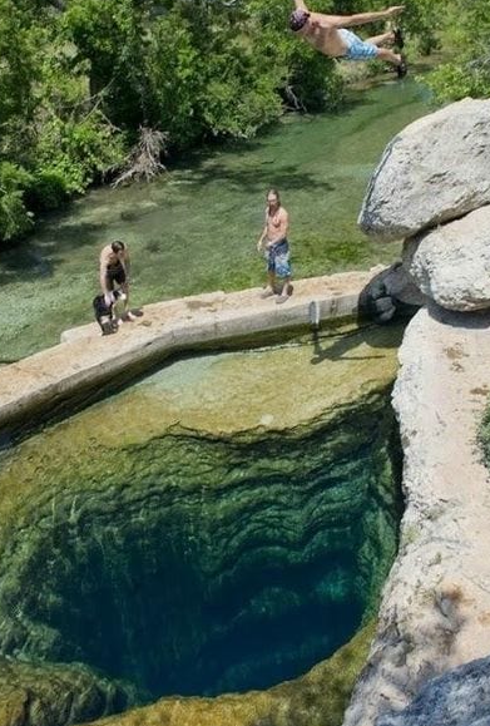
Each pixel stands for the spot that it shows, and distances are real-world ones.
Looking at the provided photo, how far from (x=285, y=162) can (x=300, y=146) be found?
1922 millimetres

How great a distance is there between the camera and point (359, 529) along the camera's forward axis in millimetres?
9227

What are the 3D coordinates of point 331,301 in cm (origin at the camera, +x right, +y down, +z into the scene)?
(139, -98, 1242)

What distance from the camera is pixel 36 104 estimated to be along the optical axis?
1785 centimetres

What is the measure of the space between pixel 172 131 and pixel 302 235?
7815 millimetres

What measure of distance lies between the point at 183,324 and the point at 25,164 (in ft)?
28.6

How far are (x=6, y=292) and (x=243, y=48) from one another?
509 inches

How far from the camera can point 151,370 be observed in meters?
11.8

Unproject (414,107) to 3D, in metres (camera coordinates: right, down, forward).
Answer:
(5.78, -8.73, 26.73)

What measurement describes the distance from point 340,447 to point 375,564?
6.40 ft

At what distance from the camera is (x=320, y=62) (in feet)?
86.6

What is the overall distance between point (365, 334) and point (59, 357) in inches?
188

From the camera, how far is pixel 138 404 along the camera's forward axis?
10996 mm

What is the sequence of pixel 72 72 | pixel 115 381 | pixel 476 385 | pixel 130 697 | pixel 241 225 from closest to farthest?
1. pixel 130 697
2. pixel 476 385
3. pixel 115 381
4. pixel 241 225
5. pixel 72 72

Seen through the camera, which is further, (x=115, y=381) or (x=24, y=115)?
(x=24, y=115)

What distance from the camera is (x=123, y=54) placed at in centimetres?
2057

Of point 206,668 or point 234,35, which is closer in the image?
point 206,668

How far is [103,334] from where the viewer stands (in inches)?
473

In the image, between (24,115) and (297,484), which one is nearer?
(297,484)

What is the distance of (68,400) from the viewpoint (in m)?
11.0

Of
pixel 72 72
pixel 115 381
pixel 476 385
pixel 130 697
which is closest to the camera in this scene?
pixel 130 697

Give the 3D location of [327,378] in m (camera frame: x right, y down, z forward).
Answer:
(1.20, 0.22, 11.17)

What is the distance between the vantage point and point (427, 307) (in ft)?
36.0
